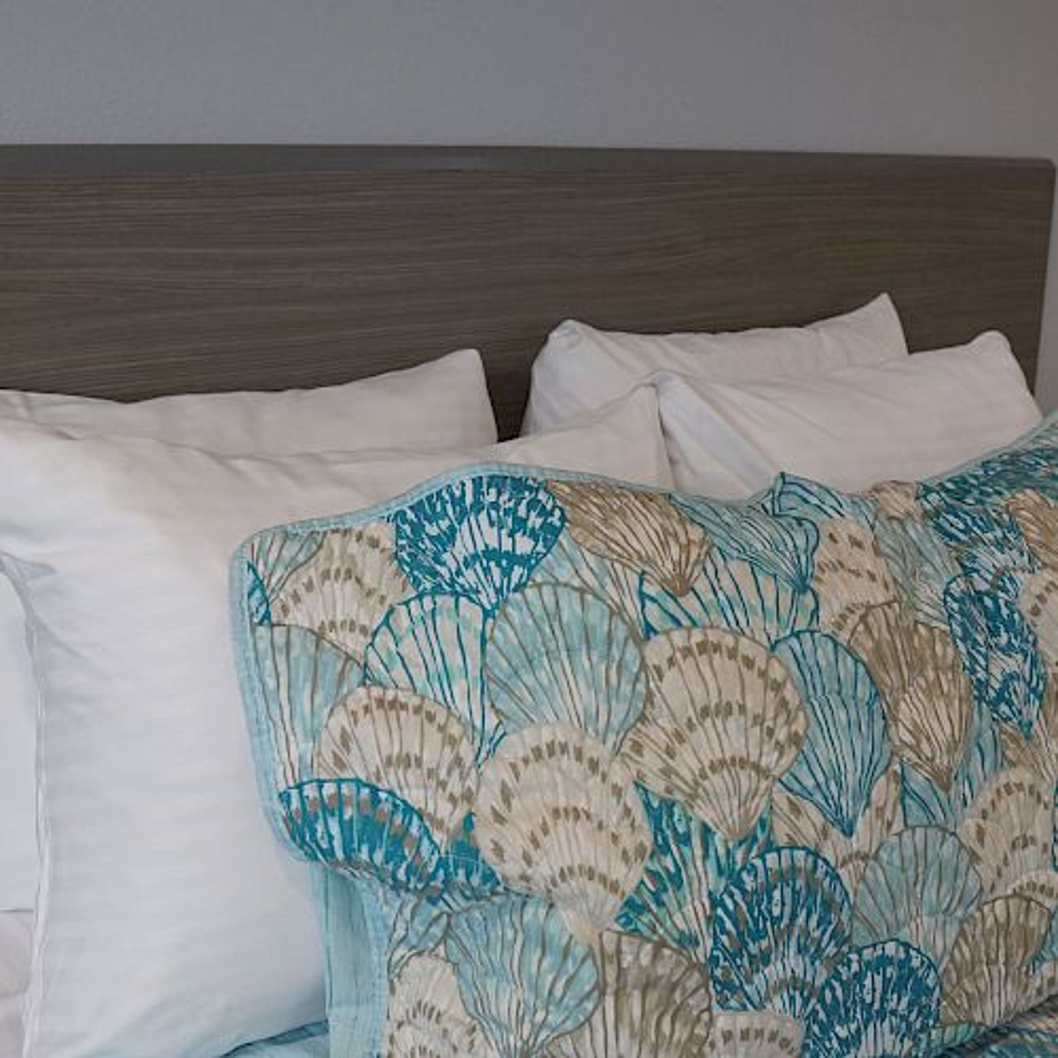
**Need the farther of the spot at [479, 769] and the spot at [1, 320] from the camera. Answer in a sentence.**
The spot at [1, 320] is the farther one.

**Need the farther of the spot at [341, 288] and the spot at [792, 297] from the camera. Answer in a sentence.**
The spot at [792, 297] is the farther one.

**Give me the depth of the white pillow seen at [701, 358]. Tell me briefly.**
About 3.22 m from the camera.

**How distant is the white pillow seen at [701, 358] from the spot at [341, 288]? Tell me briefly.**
Close to 0.53 m.

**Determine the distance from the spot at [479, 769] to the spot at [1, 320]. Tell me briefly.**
Just about 0.83 m.

